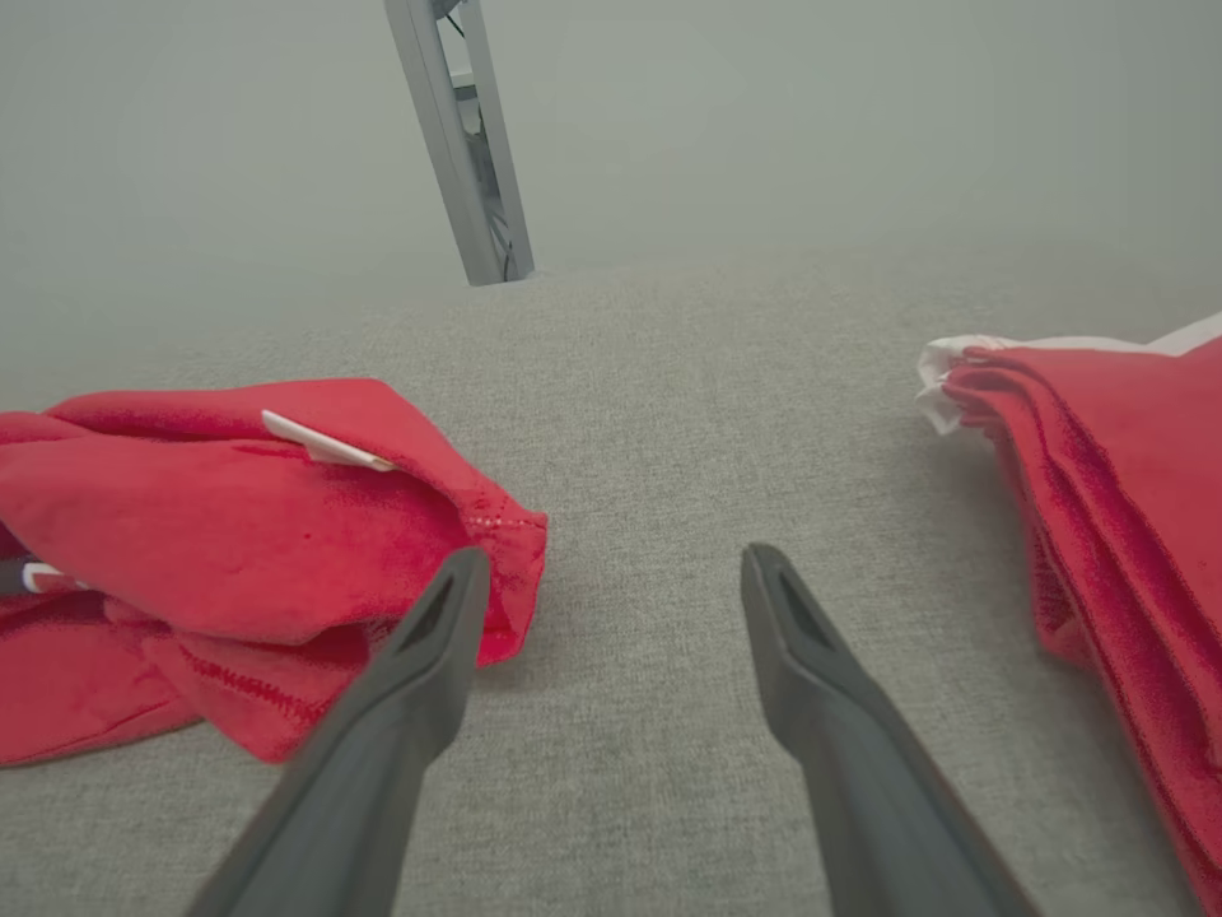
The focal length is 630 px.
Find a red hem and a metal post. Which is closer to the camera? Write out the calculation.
Red hem: at (508, 530), depth: about 14.4 cm
Metal post: at (466, 153), depth: about 58.9 cm
Compare the depths: 14.4 < 58.9
Closer to the camera: red hem
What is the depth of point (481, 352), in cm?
29.4
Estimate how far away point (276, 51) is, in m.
0.52
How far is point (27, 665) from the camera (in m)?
0.17
